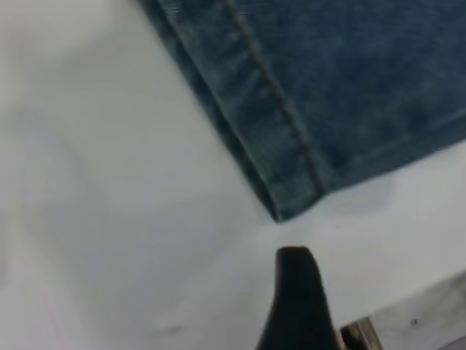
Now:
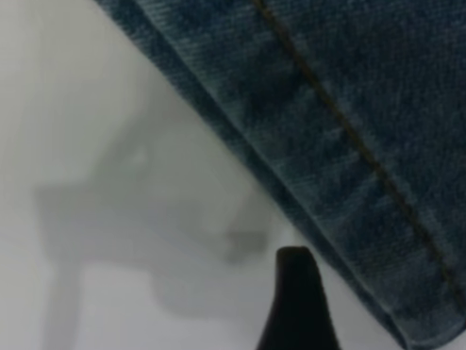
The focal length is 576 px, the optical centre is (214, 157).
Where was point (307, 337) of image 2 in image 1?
on the gripper
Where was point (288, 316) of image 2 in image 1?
on the gripper
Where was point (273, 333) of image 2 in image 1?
on the gripper
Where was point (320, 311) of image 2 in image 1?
on the gripper
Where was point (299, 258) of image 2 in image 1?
on the gripper
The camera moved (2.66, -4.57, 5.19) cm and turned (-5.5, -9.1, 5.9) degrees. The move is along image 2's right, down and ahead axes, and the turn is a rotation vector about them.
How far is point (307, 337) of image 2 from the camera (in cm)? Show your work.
Same point in image 1: it moves with the camera, so can't triangulate
Depth ≈ 9.1 cm
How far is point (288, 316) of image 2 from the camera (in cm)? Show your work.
Same point in image 1: it moves with the camera, so can't triangulate
Depth ≈ 9.6 cm
